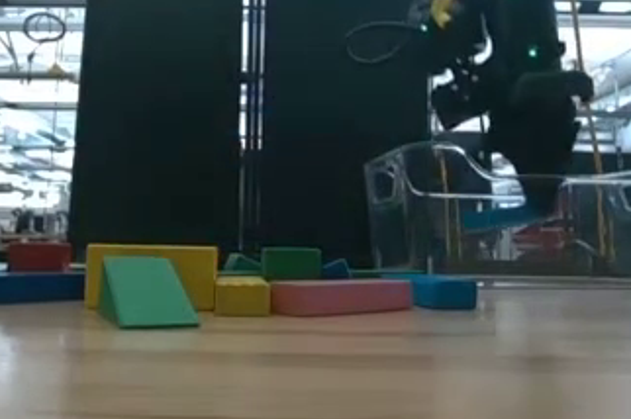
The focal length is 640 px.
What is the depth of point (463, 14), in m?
0.580
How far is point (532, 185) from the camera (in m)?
0.530
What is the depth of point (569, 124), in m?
0.508
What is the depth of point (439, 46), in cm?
59.9
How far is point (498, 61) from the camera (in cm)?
54.9
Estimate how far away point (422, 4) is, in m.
0.628
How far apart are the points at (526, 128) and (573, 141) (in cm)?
4.2
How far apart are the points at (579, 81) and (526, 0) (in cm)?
11.6
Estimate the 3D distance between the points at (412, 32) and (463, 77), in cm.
9.7
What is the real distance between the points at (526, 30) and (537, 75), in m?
0.092
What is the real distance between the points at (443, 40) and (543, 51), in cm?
9.1
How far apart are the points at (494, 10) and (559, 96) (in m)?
0.134
